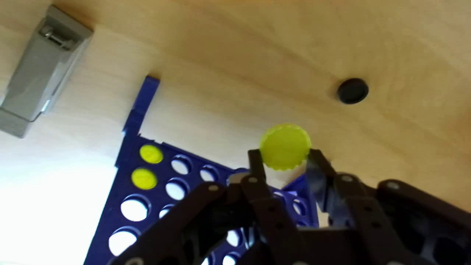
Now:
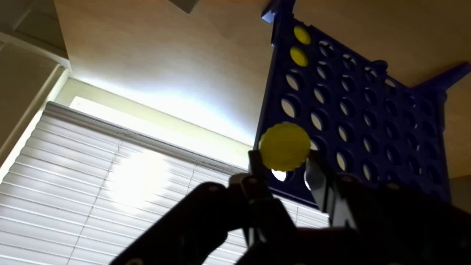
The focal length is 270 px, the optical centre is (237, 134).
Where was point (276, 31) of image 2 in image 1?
[121, 153]
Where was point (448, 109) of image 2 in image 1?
hidden
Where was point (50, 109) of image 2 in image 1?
out of view
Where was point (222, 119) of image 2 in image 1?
hidden
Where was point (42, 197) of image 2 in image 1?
out of view
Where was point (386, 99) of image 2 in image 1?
hidden
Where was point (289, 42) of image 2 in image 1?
[132, 164]
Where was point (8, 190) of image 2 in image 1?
out of view
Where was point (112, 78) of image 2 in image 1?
out of view
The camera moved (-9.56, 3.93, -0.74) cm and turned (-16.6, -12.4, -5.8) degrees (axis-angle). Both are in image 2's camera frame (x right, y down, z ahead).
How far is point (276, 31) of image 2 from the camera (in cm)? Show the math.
Same point in image 1: (121, 153)
Lens distortion: small
Corrected for the turn = (121, 153) rotated by (16.6, 12.4, 5.8) degrees = (186, 66)
Disparity in x = 186 - 276 = -90 px
Pixels from centre = 186 - 237 = -51 px
Depth = (focal length × move right - pixels from centre × move ahead) / disparity = (270 × (-9.56) - (-51) × (-0.74)) / (-90) = (-2581.2 - 37.74) / (-90) = -2618.94 / (-90) = 29.1 cm
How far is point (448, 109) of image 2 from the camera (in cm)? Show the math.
Same point in image 1: hidden, so can't triangulate
Estimated depth ≈ 44.5 cm
